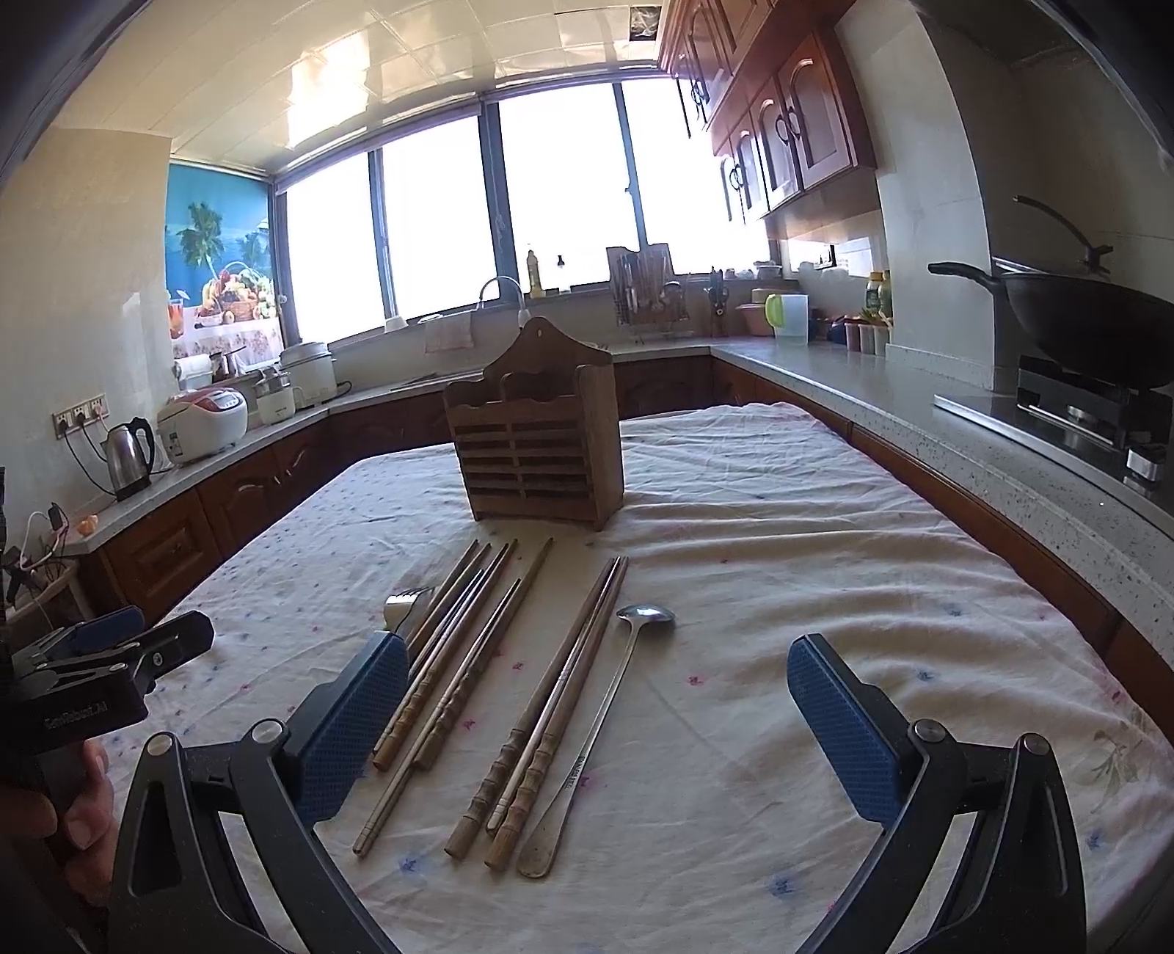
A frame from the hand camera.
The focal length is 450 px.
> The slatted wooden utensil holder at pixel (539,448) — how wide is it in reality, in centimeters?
16.0 cm.
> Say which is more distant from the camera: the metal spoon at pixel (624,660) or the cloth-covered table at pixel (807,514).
The cloth-covered table.
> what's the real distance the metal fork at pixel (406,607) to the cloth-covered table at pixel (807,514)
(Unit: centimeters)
32.3 cm.
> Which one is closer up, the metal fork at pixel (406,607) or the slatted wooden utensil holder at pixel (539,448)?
The metal fork.
